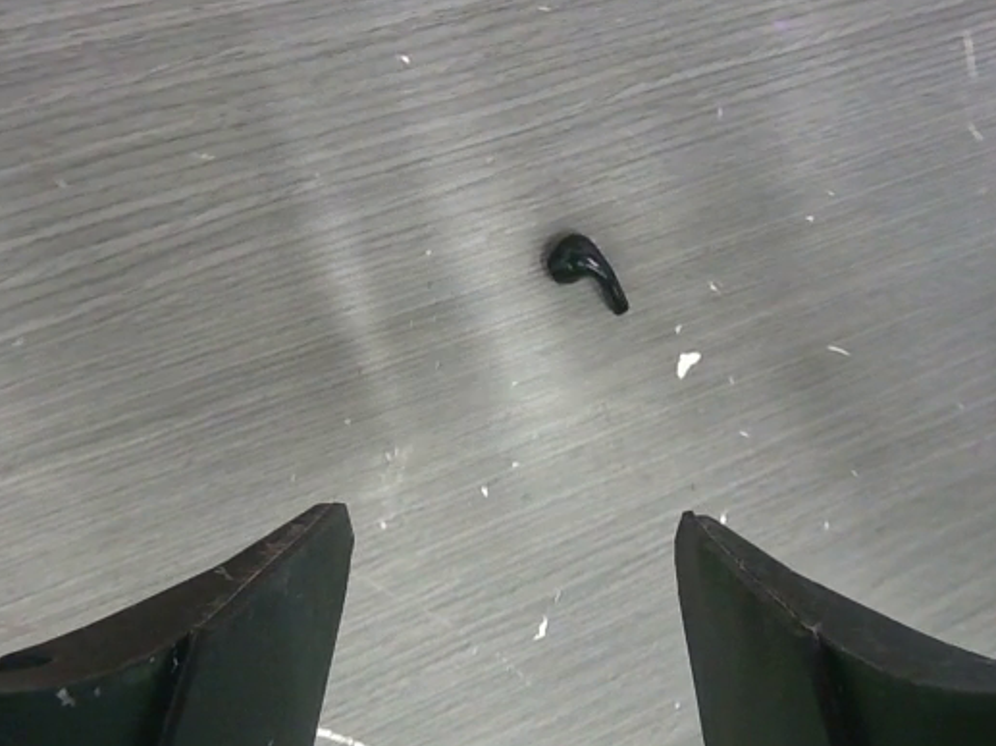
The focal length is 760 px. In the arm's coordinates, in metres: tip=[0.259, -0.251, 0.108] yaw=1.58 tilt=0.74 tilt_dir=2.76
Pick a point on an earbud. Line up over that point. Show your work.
Earbud: at (573, 257)
Going straight down, the gripper lands at: (412, 433)
Error right in the picture ≈ 0.048 m
Error up in the picture ≈ 0.055 m
Picture right, in the arm's axes = (cos(yaw), sin(yaw)) = (cos(1.58), sin(1.58)) = (-0.009, 1.000)
Picture up, in the arm's axes = (-sin(yaw), cos(yaw)) = (-1.000, -0.009)
Move = error right * picture right + error up * picture up = 0.048 * (-0.009, 1.000) + 0.055 * (-1.000, -0.009) = (-0.055, 0.048) m
New position = tip + move = (0.259, -0.251) + (-0.055, 0.048) = (0.204, -0.203) m
Distance to move = sqrt((-0.055)^2 + 0.048^2) = 0.073 m
Lined up to begin with (within 0.02 m)? 0.073 >= 0.02, so no
